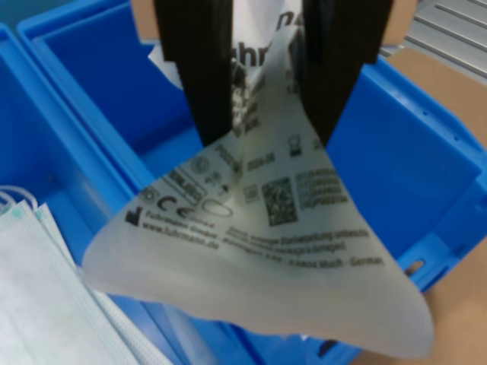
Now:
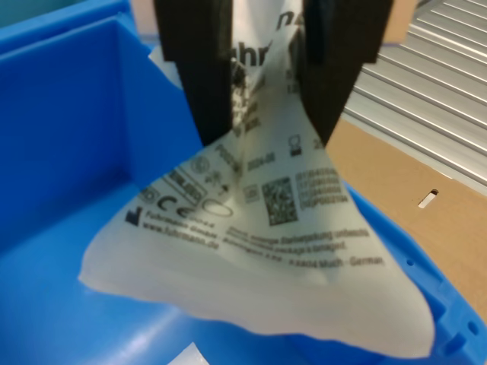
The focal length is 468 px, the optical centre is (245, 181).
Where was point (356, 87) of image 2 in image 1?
[442, 28]
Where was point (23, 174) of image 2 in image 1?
[159, 92]
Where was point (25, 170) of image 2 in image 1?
[160, 89]
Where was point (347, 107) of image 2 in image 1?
[432, 46]
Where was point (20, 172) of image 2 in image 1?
[157, 90]
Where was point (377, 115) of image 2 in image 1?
[461, 53]
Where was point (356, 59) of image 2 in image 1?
on the gripper
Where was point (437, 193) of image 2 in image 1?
out of view
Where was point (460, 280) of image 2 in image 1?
out of view
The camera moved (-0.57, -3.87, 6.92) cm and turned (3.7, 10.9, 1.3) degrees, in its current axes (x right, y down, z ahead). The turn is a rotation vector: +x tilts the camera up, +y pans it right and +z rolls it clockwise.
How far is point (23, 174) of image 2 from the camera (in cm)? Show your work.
In image 1: (159, 92)
Lens distortion: small
Without the rotation = (159, 92) rotated by (-3.7, -10.9, -1.3) degrees = (62, 122)
Disparity in y = 122 − 174 = -52 px
Pixels from centre = 122 − 181 = -59 px
Depth = (focal length × move down − pixels from centre × move ahead) / disparity = (468 × (-3.87) − (-59) × 6.92) / (-52) = (-1811.16 − (-408.28)) / (-52) = -1402.88 / (-52) = 27.0 cm
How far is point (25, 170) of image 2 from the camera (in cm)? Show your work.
In image 1: (160, 89)
Lens distortion: small
Without the rotation = (160, 89) rotated by (-3.7, -10.9, -1.3) degrees = (63, 119)
Disparity in y = 119 − 170 = -51 px
Pixels from centre = 119 − 181 = -62 px
Depth = (focal length × move down − pixels from centre × move ahead) / disparity = (468 × (-3.87) − (-62) × 6.92) / (-51) = (-1811.16 − (-429.04)) / (-51) = -1382.12 / (-51) = 27.1 cm
